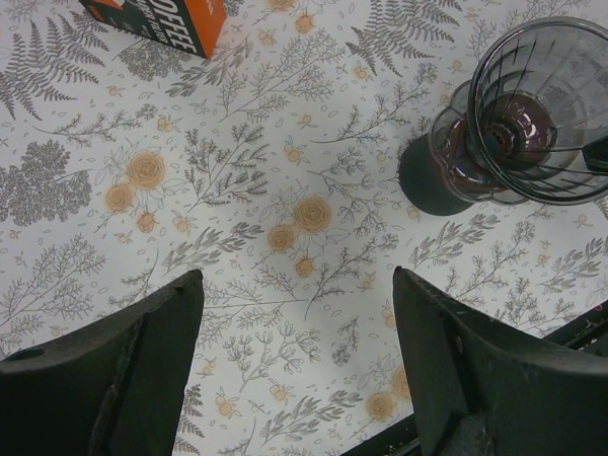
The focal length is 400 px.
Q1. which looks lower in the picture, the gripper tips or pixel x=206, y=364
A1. Pixel x=206, y=364 is lower in the picture.

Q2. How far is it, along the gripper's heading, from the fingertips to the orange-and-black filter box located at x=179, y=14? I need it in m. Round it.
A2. 0.29 meters or so.

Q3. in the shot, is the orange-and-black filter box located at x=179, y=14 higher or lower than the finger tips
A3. The orange-and-black filter box located at x=179, y=14 is higher in the shot.

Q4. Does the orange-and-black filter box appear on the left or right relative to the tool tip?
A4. Easy: left.

